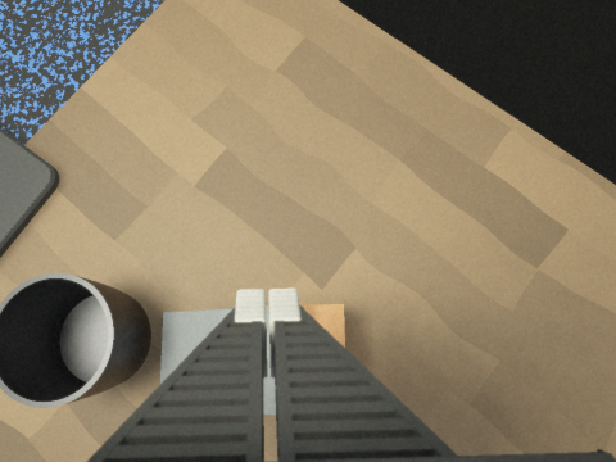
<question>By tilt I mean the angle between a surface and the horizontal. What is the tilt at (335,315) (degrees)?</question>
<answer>0</answer>
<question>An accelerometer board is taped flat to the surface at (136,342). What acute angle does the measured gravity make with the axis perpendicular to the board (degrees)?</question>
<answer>88</answer>
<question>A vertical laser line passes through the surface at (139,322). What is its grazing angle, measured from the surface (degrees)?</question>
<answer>3</answer>
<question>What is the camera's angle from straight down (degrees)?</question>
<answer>13</answer>
